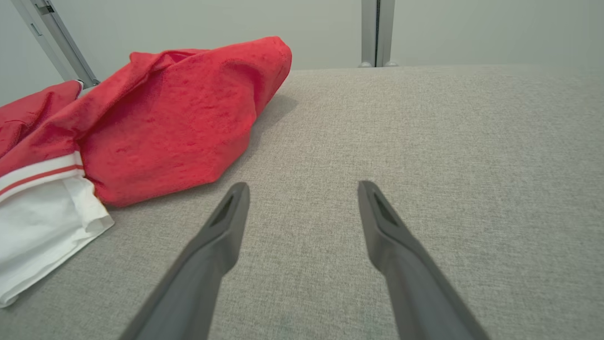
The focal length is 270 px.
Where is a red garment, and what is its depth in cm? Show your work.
Location: (156, 127)
Edges: (99, 85), (131, 203)
Apparent span = √((131 − 99)² + (203 − 85)²) = 122 px
True span ≈ 9.6 cm
Distance = focal length × true span ÷ apparent span = 270 × 9.6 ÷ 122 = 21.2 cm
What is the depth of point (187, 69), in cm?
21.8
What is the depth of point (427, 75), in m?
0.352
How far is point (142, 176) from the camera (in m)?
0.222
